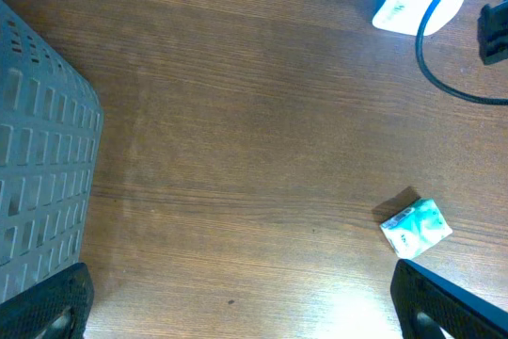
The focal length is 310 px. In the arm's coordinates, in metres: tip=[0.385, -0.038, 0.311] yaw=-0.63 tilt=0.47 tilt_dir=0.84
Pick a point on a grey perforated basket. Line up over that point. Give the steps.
Grey perforated basket: at (27, 119)
Spot straight below the gripper: (232, 196)
Offset right in the image: about -0.153 m
Offset up in the image: about 0.070 m
Image right, in the arm's axes = (cos(yaw), sin(yaw)) = (cos(-0.63), sin(-0.63)) = (0.808, -0.589)
Image up, in the arm's axes = (-sin(yaw), cos(yaw)) = (0.589, 0.808)
Move = offset right * image right + offset up * image up = -0.153 * (0.808, -0.589) + 0.070 * (0.589, 0.808) = (-0.082, 0.147) m
New position = tip + move = (0.385, -0.038) + (-0.082, 0.147) = (0.303, 0.109) m
Distance to move = sqrt((-0.082)^2 + 0.147^2) = 0.168 m
Lined up already (within 0.02 m)? 0.168 >= 0.02, so no
